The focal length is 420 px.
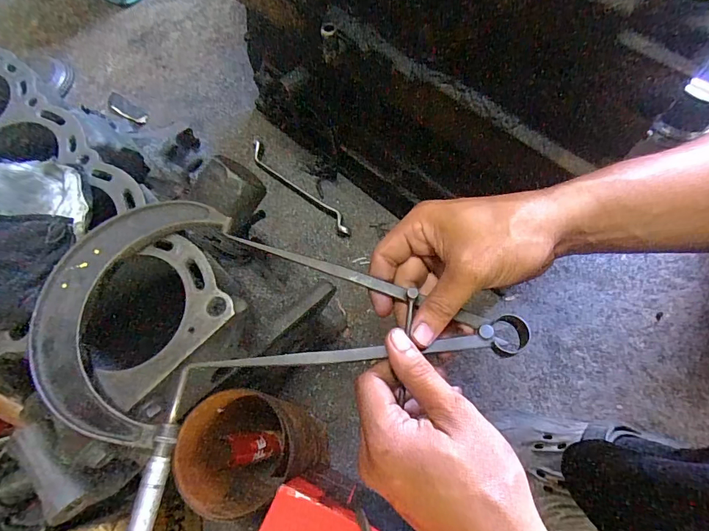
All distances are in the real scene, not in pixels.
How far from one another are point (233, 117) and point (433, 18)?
0.449 meters

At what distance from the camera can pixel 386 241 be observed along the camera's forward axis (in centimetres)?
29.3

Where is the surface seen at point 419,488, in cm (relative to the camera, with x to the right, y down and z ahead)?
(3.3, 11.3, 21.2)

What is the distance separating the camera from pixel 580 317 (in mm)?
551

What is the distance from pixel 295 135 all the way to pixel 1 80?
1.189 feet

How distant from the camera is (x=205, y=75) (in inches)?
29.63

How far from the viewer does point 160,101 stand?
2.402ft

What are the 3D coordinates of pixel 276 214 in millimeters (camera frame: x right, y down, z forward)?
(-119, -78, 636)

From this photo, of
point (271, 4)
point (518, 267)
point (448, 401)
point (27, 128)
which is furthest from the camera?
point (271, 4)

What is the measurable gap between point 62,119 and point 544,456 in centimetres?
56.7

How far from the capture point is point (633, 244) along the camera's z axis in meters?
0.286

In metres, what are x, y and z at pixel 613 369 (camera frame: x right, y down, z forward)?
(0.326, 0.131, 0.525)

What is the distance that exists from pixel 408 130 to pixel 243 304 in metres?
0.285

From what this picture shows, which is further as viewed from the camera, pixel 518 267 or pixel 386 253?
pixel 386 253

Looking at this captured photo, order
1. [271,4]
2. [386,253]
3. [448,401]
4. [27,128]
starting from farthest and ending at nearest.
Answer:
[271,4] > [27,128] > [386,253] > [448,401]

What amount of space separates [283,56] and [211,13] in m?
0.379

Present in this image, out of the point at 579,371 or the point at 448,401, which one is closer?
the point at 448,401

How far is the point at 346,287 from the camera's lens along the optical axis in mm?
580

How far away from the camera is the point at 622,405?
0.507m

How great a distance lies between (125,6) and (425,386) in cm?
96.5

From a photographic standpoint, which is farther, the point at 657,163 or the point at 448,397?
the point at 657,163

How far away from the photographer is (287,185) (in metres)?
0.652

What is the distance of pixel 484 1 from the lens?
31.1 centimetres
